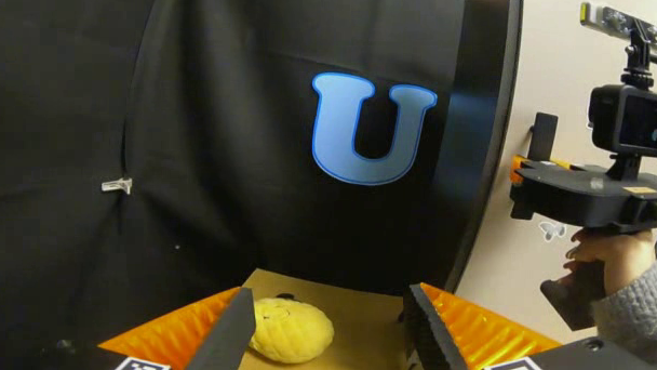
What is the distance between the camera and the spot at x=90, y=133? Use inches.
Approximately 27.1 in.
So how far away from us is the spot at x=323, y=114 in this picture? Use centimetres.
Approximately 86.3 cm.
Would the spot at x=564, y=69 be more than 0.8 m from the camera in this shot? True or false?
False.
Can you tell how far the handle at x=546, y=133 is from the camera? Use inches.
Approximately 14.1 in.
